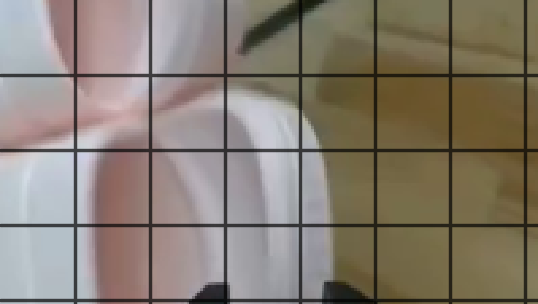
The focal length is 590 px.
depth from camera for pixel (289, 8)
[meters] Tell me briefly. 0.37 m from the camera.
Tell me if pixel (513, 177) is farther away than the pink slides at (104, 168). Yes
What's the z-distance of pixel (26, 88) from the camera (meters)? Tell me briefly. It's about 0.17 m away.
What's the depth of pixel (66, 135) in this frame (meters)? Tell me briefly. The depth is 0.17 m.
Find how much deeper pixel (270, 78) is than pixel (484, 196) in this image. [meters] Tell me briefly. About 0.10 m further away.
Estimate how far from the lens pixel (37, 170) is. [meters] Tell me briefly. Its depth is about 0.16 m.
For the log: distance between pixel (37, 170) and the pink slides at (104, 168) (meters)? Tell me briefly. 0.02 m or so.
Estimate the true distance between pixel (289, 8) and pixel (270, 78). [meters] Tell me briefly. Close to 0.04 m.
